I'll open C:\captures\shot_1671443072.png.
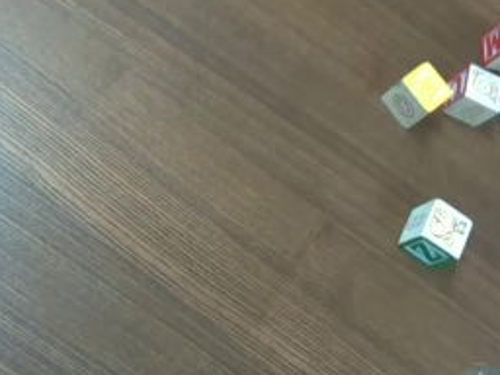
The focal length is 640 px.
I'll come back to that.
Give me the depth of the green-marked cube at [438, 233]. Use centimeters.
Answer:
About 40.1 cm
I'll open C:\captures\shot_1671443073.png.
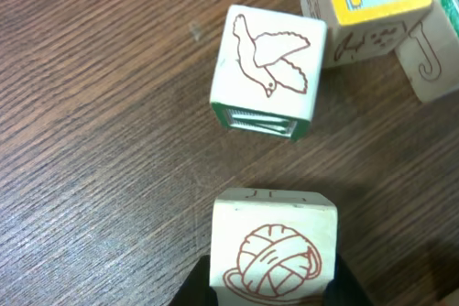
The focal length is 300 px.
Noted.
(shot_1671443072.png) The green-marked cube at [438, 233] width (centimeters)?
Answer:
About 3.9 cm
